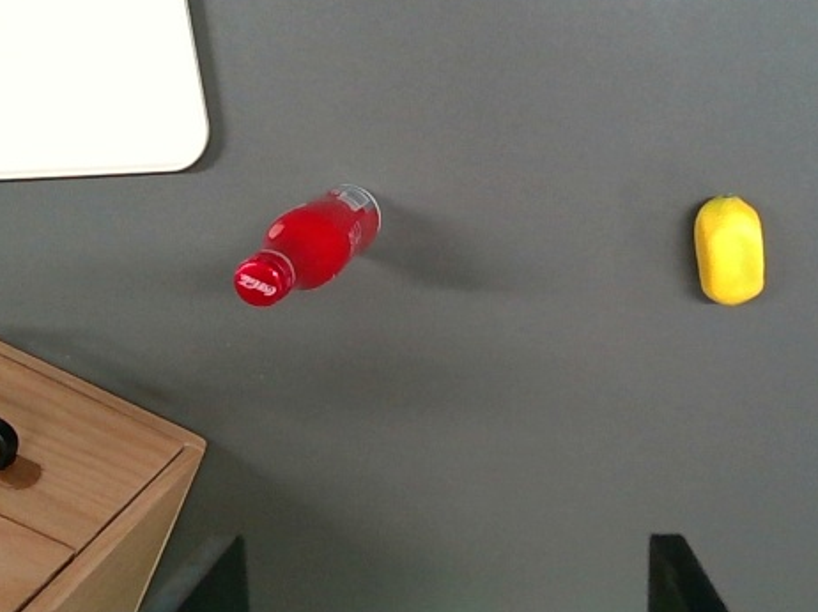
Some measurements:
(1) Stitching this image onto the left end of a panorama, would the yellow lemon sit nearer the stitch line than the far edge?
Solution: yes
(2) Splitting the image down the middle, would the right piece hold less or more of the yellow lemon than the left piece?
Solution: more
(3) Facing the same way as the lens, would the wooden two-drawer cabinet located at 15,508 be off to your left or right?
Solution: left
